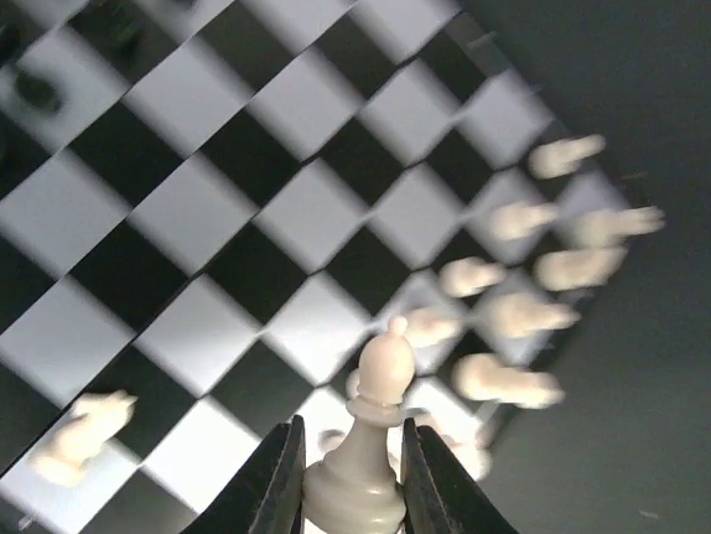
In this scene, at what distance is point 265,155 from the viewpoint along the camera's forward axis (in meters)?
0.19

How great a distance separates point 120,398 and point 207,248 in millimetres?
61

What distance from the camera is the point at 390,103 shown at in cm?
20.7

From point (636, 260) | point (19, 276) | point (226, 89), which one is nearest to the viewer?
point (19, 276)

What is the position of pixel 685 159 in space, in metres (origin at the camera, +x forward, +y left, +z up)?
(0.273, -0.185, 0.060)

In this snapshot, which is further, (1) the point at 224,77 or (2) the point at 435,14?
(2) the point at 435,14

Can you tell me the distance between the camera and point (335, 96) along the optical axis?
0.20 meters

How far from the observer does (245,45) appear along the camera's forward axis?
0.627 feet

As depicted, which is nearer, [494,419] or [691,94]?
[494,419]

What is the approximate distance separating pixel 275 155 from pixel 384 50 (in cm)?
6.7

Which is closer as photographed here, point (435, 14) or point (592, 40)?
point (435, 14)

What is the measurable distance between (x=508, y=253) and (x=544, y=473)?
11.0cm

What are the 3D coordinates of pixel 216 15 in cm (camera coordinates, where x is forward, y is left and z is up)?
(18.9, 5.4, 9.7)

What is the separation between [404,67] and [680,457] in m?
0.25

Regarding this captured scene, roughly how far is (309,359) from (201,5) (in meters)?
0.14

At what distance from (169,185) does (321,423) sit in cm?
10.7

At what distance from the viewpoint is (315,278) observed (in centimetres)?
19.2

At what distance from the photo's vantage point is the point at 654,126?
268mm

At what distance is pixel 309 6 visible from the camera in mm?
200

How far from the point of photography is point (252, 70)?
0.19 m

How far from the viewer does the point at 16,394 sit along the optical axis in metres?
0.16

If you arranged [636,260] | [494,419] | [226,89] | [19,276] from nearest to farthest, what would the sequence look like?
[19,276], [226,89], [494,419], [636,260]

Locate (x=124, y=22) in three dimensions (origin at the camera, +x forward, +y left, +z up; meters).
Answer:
(0.176, 0.084, 0.088)
